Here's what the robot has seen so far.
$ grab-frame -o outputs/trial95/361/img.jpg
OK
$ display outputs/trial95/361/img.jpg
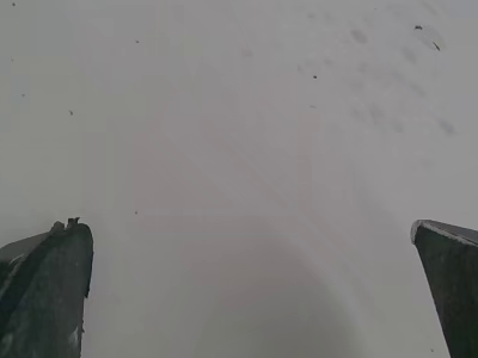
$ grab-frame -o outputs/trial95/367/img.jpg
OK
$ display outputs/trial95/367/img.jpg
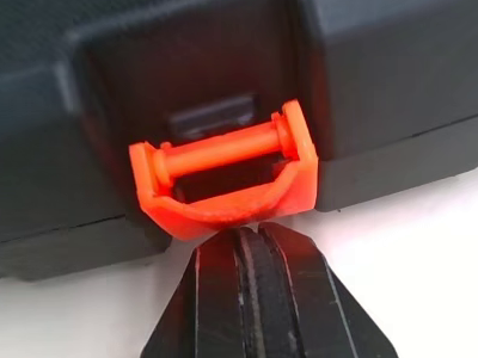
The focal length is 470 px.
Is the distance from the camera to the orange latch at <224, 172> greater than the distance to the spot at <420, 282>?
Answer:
no
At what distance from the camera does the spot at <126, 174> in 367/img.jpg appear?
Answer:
0.075 m
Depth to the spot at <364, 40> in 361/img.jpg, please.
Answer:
0.188 m
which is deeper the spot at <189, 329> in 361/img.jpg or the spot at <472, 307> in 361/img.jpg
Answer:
the spot at <189, 329> in 361/img.jpg
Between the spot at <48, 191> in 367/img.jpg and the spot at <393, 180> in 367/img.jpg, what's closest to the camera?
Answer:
the spot at <48, 191> in 367/img.jpg
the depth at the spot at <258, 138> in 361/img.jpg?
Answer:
0.138 m
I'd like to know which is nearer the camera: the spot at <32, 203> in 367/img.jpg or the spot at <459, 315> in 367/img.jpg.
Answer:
the spot at <32, 203> in 367/img.jpg
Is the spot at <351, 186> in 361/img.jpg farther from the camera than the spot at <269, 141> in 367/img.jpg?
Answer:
yes
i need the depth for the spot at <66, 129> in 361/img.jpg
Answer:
0.114 m
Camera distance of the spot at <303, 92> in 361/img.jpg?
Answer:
0.158 m
